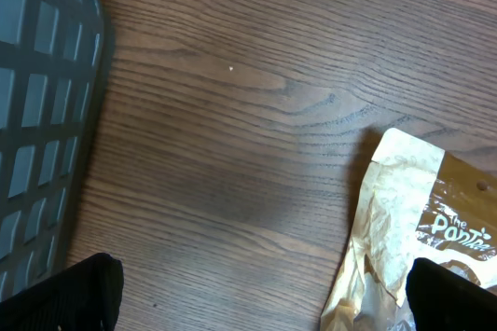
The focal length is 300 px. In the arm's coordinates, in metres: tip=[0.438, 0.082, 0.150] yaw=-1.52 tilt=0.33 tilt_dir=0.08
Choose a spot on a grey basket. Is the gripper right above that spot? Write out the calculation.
Grey basket: pixel (33, 35)
Going straight down, the gripper lands at: (261, 181)
Gap right in the image ≈ -0.102 m
Gap up in the image ≈ 0.083 m
Image right, in the arm's axes = (cos(yaw), sin(yaw)) = (cos(-1.52), sin(-1.52)) = (0.051, -0.999)
Image up, in the arm's axes = (-sin(yaw), cos(yaw)) = (0.999, 0.051)
Move = gap right · image right + gap up · image up = -0.102 · (0.051, -0.999) + 0.083 · (0.999, 0.051) = (0.078, 0.106) m
New position = tip + move = (0.438, 0.082) + (0.078, 0.106) = (0.516, 0.188) m
Distance to move = √(0.078² + 0.106²) = 0.132 m
Lined up (within 0.02 m)? 0.132 ≥ 0.02, so no
